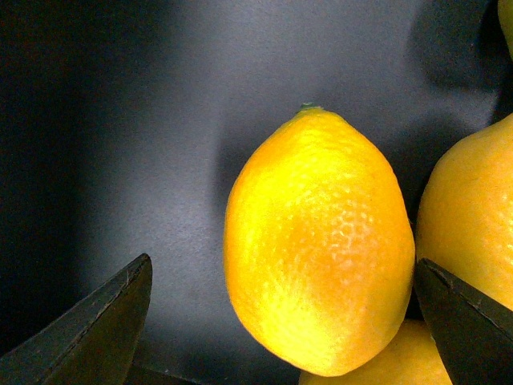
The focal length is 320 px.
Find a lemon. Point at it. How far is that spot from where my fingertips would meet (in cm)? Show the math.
Where the fingertips would meet: pixel (281, 268), depth ≈ 10.0 cm
Lemon: pixel (321, 233), depth ≈ 8.1 cm
Ahead = object depth − fingertip depth = 8.1 − 10.0 = -1.9 cm
Right of the fingertips ≈ 0.8 cm
Down from the fingertips ≈ -1.3 cm
Total distance = √(ahead² + right² + down²) = √((-1.9)² + 0.8² + (-1.3)²) = 2.4 cm
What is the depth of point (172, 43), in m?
0.129
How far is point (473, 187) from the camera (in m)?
0.092
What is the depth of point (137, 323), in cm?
8.9
